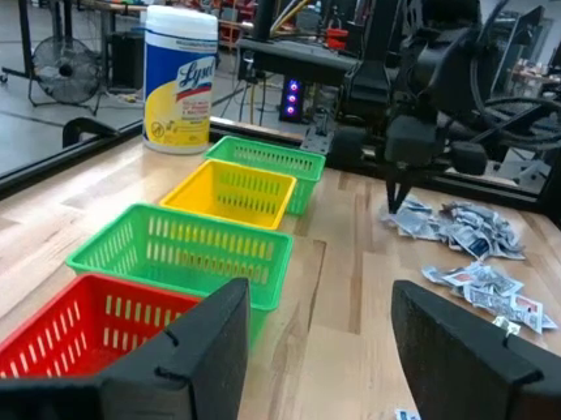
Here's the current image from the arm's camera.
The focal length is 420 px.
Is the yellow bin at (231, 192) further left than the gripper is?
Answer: Yes
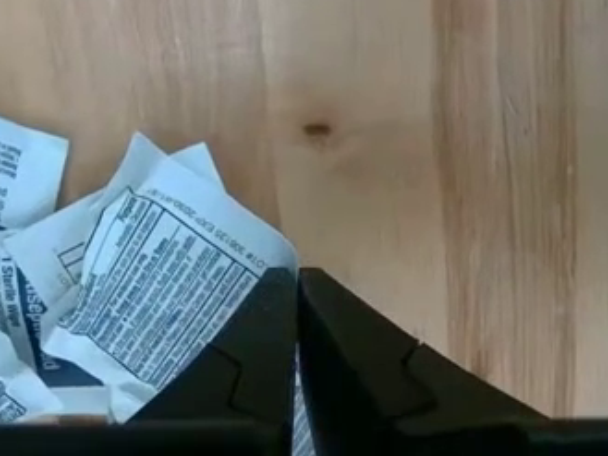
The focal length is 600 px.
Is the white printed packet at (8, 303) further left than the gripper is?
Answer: Yes
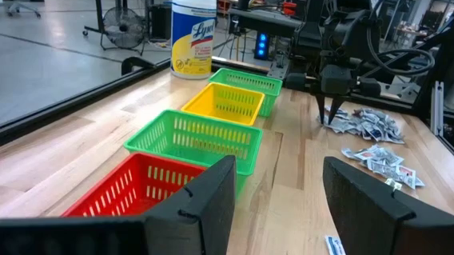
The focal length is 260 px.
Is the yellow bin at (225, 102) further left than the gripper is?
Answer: Yes
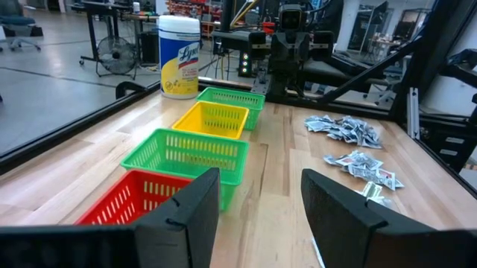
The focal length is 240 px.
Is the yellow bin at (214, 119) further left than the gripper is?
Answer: Yes
